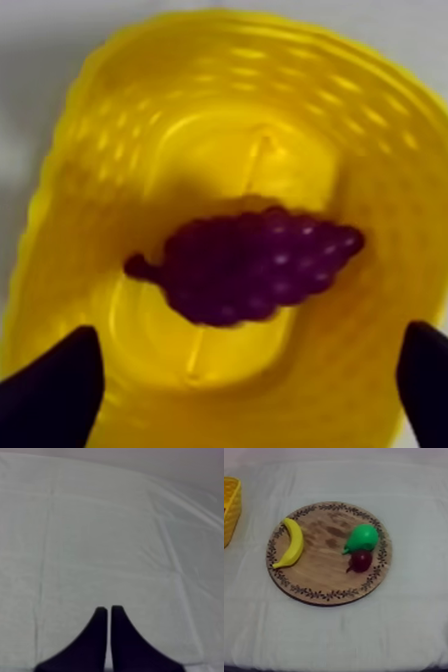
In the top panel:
Quick question, how long is the grapes at pixel x=247, y=265, in meters? Answer: 0.130 metres
Could you tell me whether the grapes at pixel x=247, y=265 would fit into a gap 0.03 metres wide? Answer yes or no. Answer: No
i need the depth for the basket at pixel x=429, y=159
I need it in meters. Answer: 0.228 metres
